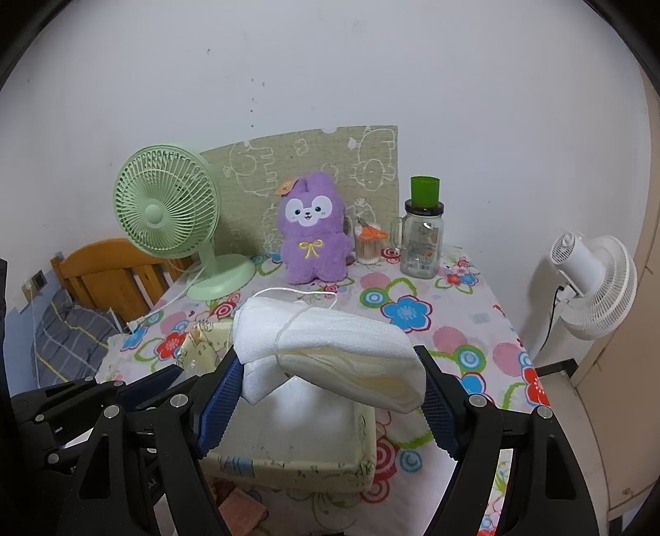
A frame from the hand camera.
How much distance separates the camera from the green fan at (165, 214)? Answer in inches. 13.4
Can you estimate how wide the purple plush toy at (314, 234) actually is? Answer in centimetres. 12.5
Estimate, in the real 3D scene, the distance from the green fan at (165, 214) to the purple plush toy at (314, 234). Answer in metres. 0.268
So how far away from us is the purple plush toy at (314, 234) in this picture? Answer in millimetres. 462
